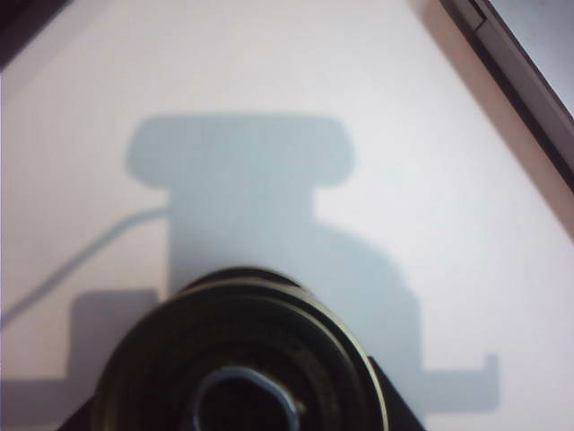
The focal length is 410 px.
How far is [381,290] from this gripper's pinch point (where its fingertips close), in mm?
72

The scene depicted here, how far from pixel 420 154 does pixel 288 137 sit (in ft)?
0.17

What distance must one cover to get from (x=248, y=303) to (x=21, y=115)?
130mm

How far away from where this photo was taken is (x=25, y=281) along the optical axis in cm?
14.7

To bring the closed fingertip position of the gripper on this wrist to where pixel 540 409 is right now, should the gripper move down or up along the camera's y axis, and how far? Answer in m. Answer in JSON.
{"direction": "down", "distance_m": 0.035}

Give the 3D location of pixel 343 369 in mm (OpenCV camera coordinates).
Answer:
(10, 30, 79)

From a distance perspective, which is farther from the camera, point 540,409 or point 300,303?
point 540,409

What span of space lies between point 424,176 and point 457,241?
0.092ft

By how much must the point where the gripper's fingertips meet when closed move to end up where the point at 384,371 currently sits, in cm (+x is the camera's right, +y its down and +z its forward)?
(4.3, 2.0, 5.4)

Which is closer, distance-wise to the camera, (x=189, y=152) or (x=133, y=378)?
(x=133, y=378)

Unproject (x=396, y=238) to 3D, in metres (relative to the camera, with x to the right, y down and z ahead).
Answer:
(0.040, 0.009, 0.155)

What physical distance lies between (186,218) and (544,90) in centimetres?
13.8

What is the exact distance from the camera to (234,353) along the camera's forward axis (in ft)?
0.27

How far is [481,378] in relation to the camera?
0.497 ft

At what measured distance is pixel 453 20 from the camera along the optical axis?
6.55 inches

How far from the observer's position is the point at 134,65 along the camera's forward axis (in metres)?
0.16

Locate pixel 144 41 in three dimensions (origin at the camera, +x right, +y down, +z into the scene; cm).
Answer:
(-5.7, -6.7, 15.9)

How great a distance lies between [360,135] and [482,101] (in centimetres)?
5.1

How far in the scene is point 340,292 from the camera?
15.2 cm

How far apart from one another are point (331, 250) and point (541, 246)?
0.267 ft

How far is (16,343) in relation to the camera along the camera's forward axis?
0.474 ft

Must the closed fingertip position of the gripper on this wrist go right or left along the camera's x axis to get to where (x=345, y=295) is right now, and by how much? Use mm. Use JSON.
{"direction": "right", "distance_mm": 29}

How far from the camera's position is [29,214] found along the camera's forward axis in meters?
0.15

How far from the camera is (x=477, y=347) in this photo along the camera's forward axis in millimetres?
153
